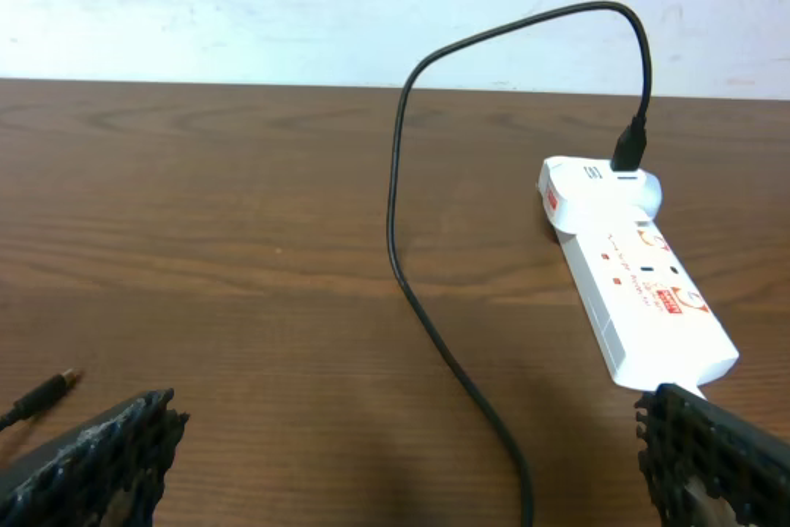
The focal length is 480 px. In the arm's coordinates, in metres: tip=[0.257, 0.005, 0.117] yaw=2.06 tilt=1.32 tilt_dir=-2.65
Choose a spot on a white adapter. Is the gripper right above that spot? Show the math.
White adapter: pixel (664, 344)
Where the gripper would land: below the image
Gap right in the image ~ 0.131 m
Gap up in the image ~ 0.107 m
Image right, in the arm's axes = (cos(yaw), sin(yaw)) = (cos(2.06), sin(2.06)) = (-0.470, 0.883)
Image up, in the arm's axes = (-sin(yaw), cos(yaw)) = (-0.883, -0.470)
Move = gap right * image right + gap up * image up = 0.131 * (-0.470, 0.883) + 0.107 * (-0.883, -0.470) = (-0.156, 0.065) m
Target = tip + move = (0.257, 0.005) + (-0.156, 0.065) = (0.101, 0.070) m
Length of the move = sqrt((-0.156)**2 + 0.065**2) = 0.169 m
Lined up (within 0.02 m)? 0.169 >= 0.02, so no
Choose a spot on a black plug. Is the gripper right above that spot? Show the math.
Black plug: pixel (632, 139)
Where the gripper would land: below the image
Gap right in the image ~ 0.144 m
Gap up in the image ~ 0.229 m
Image right, in the arm's axes = (cos(yaw), sin(yaw)) = (cos(2.06), sin(2.06)) = (-0.470, 0.883)
Image up, in the arm's axes = (-sin(yaw), cos(yaw)) = (-0.883, -0.470)
Move = gap right * image right + gap up * image up = 0.144 * (-0.470, 0.883) + 0.229 * (-0.883, -0.470) = (-0.270, 0.020) m
Target = tip + move = (0.257, 0.005) + (-0.270, 0.020) = (-0.013, 0.025) m
Length of the move = sqrt((-0.270)**2 + 0.020**2) = 0.271 m
Lined up (within 0.02 m)? 0.271 >= 0.02, so no
